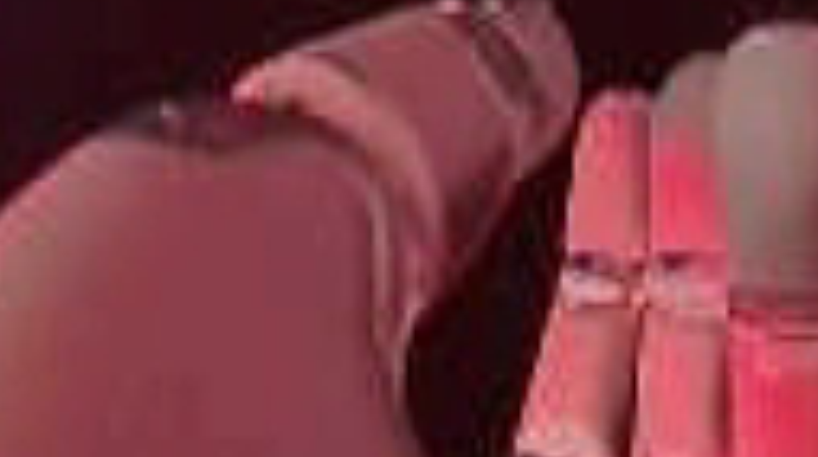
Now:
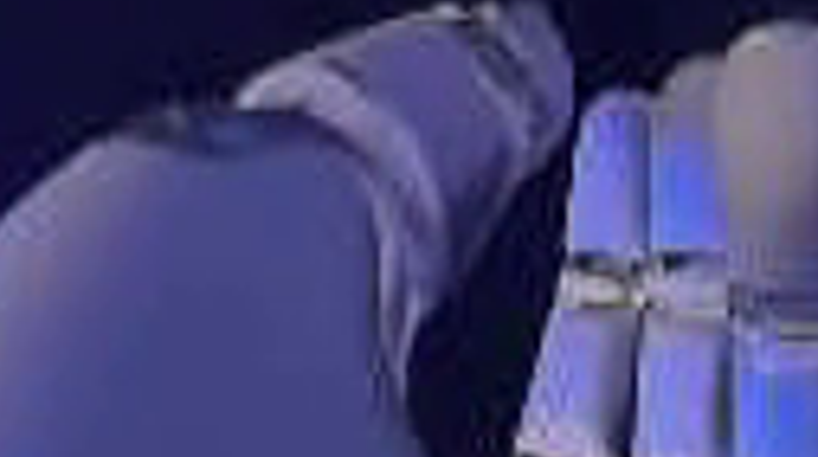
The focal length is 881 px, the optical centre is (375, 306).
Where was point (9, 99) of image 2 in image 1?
[5, 86]
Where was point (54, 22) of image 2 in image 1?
[49, 6]
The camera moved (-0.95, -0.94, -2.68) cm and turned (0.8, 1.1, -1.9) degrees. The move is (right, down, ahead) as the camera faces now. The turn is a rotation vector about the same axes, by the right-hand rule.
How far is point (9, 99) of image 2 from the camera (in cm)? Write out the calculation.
Same point in image 1: (5, 86)
Lens distortion: too large to triangulate
Estimated depth ≈ 104.9 cm
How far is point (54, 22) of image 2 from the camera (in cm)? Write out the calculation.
Same point in image 1: (49, 6)
Lens distortion: too large to triangulate
Estimated depth ≈ 104.7 cm
